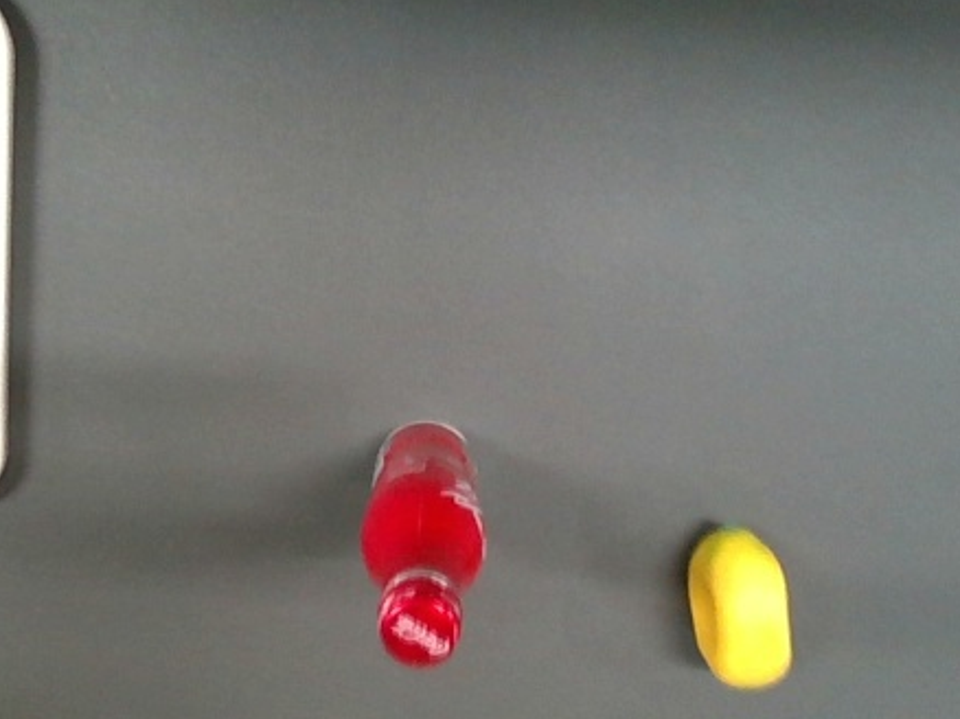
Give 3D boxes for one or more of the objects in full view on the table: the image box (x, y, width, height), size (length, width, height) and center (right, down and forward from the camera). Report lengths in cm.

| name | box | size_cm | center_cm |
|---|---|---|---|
| red bottle | [362, 423, 125, 243] | [4.6, 4.1, 18.3] | [-2.4, 6.3, 35.0] |

